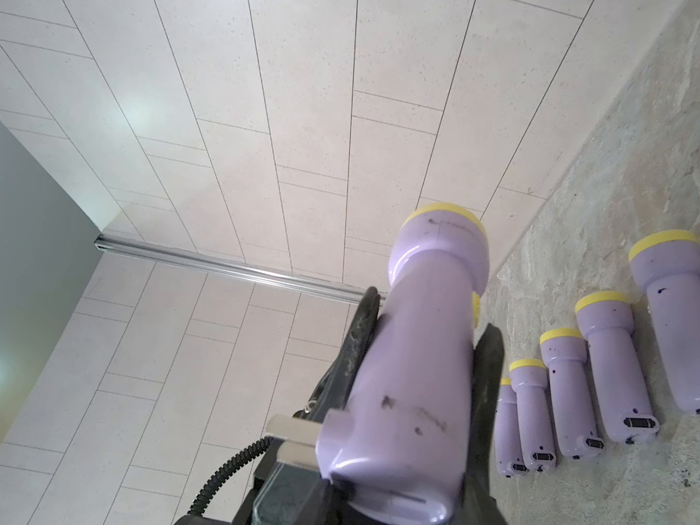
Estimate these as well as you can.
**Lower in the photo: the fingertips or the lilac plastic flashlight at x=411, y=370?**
the fingertips

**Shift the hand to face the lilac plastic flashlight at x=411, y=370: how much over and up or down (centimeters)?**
right: 0.5, then up: 1.4

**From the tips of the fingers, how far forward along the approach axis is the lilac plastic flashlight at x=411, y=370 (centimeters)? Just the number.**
3.0

